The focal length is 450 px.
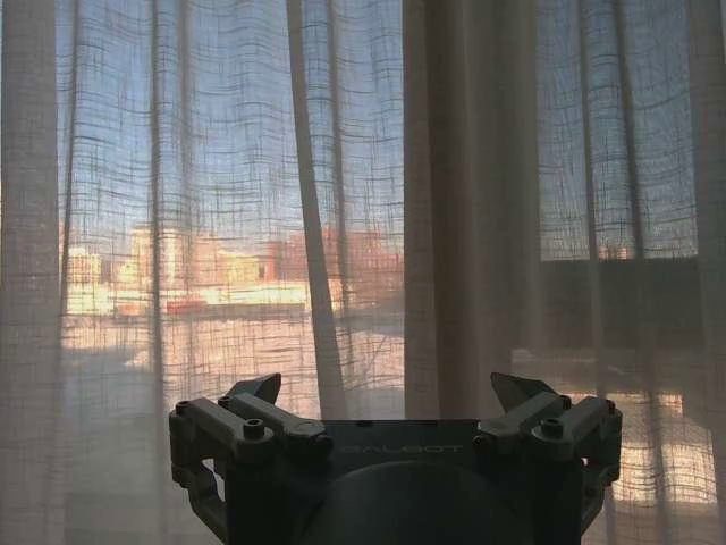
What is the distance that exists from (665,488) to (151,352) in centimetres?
179.1

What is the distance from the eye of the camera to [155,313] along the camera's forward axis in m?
1.649

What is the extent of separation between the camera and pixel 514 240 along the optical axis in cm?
148.6

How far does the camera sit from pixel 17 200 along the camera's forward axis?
5.421 ft

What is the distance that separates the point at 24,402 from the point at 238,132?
125.0cm

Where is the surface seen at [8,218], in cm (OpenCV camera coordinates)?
(-132.2, -22.2, 164.4)

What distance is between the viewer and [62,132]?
1.688m

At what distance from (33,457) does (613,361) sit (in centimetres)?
200.4

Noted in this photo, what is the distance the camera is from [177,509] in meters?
1.592

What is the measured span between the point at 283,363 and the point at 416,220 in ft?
2.335

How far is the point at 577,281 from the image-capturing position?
4.760 feet

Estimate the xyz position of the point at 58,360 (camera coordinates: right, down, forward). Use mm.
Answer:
(-1111, 297, 1608)

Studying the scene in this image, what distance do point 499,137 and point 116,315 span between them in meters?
1.506

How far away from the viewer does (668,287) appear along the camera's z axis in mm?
1408

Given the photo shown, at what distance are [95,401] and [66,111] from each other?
1100 millimetres

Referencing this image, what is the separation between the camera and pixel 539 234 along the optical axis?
4.846 feet

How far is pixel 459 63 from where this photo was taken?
153.4 cm

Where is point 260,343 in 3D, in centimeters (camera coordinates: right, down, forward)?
(-38.6, 24.0, 165.4)
